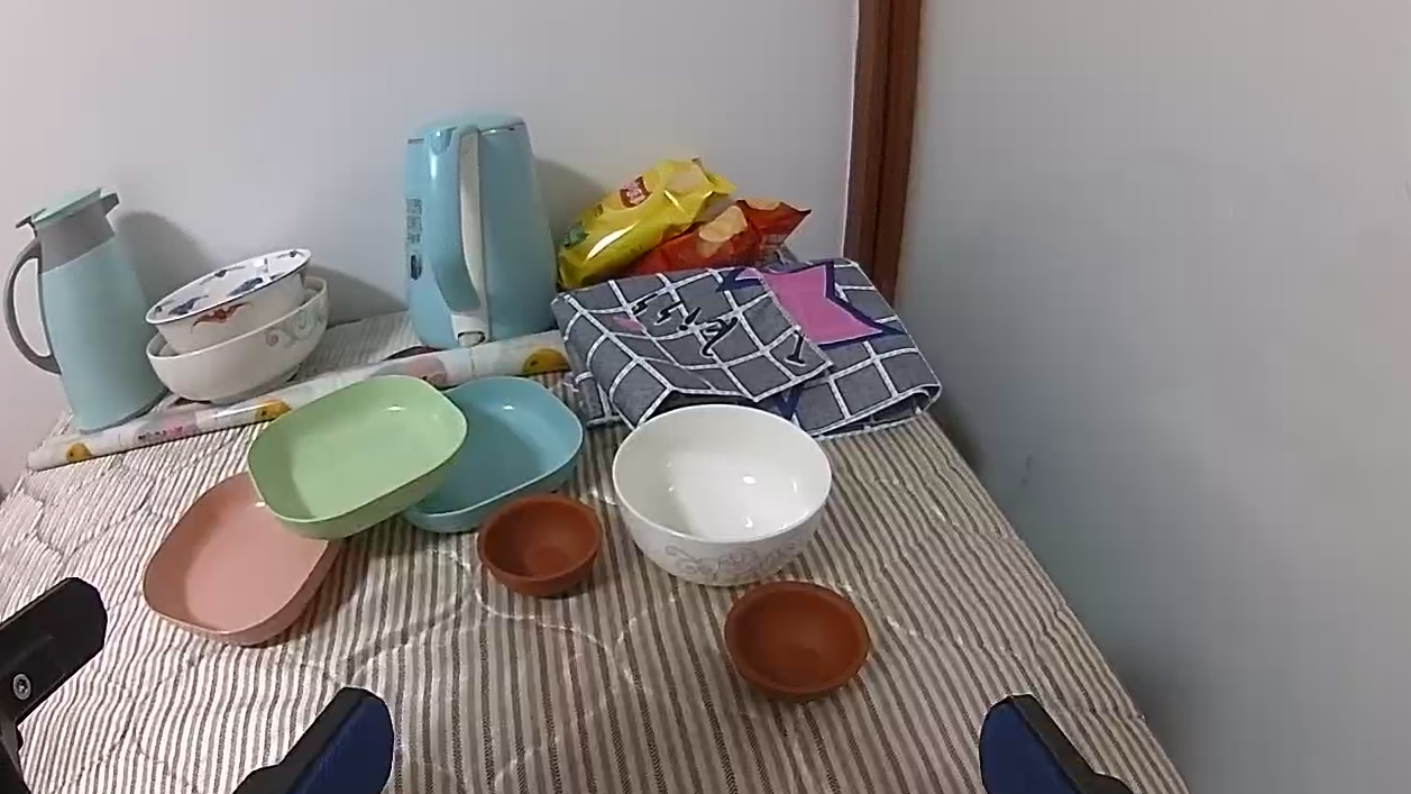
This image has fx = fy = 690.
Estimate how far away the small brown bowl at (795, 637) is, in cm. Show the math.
Actual span ≈ 7.2 cm
Opposite edges: (725, 640), (869, 640)
Span in pixels = 869 - 725 = 144 px
Depth = focal length * actual span / span in pixels = 690 * 7.2 / 144 = 34.5 cm
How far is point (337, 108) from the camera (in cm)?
54.4
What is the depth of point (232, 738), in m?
0.302
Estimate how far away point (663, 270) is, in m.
0.611
